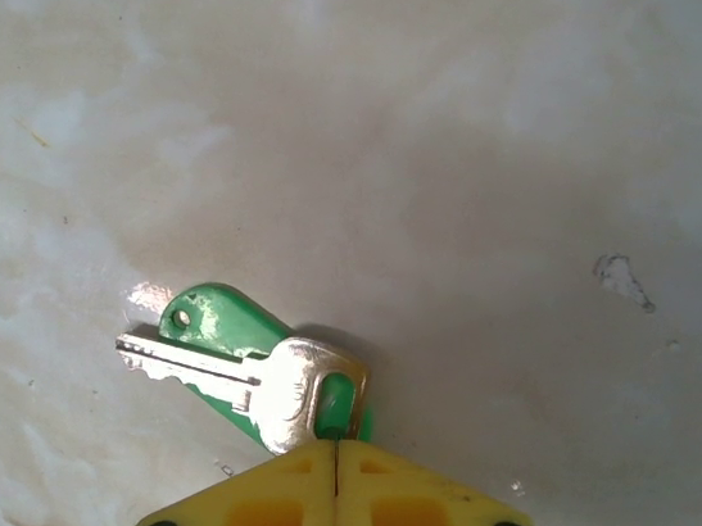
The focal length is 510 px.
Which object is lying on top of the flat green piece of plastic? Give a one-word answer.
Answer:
key
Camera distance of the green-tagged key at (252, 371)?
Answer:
0.100 m or so.
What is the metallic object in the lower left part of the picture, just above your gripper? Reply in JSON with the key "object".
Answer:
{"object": "key"}
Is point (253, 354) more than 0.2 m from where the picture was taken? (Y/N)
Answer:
N
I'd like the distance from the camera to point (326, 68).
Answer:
I'd say 0.090 m.
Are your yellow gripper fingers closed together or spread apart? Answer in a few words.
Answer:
closed together
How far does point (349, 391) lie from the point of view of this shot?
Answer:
Approximately 0.096 m.
